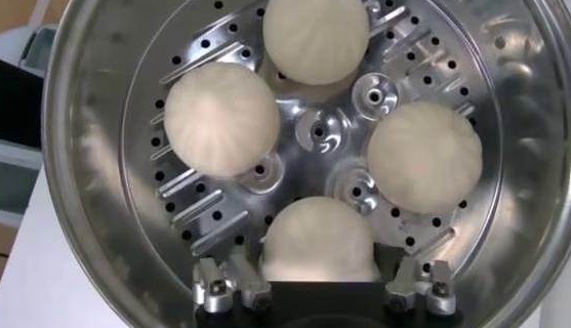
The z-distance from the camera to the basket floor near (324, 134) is twenty-five centimetres.
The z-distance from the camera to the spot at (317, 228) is twenty-two centimetres.
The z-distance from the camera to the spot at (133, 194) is twenty-three centimetres.
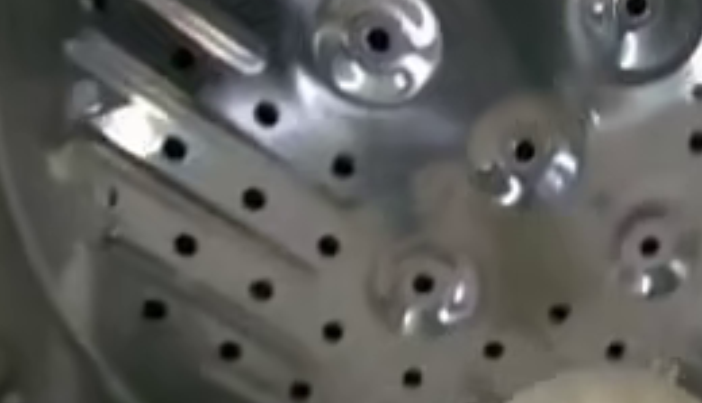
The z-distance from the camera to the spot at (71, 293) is twenty-eight centimetres.
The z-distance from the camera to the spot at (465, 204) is twenty-seven centimetres.
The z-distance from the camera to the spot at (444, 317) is twenty-eight centimetres.
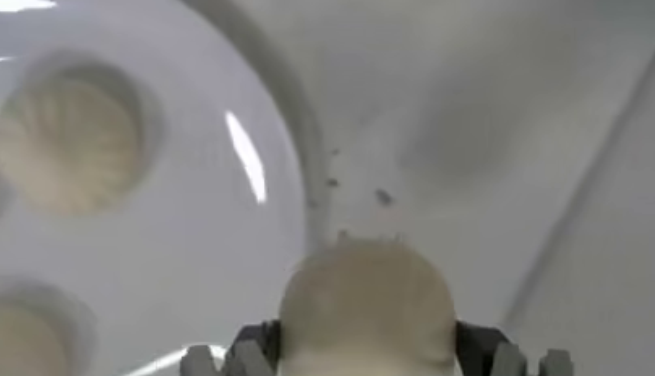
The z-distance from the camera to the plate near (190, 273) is thirty-nine centimetres.
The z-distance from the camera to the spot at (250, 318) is forty centimetres.
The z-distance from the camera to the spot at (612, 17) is forty-three centimetres.
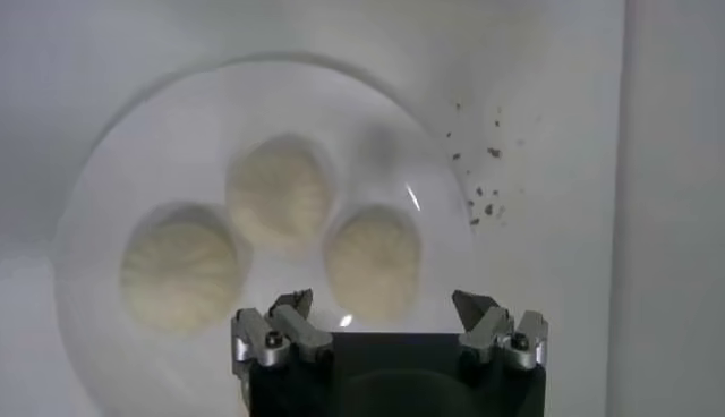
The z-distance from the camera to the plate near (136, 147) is twenty-seven centimetres.
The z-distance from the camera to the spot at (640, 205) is thirty-nine centimetres.
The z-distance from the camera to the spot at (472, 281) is thirty-four centimetres.
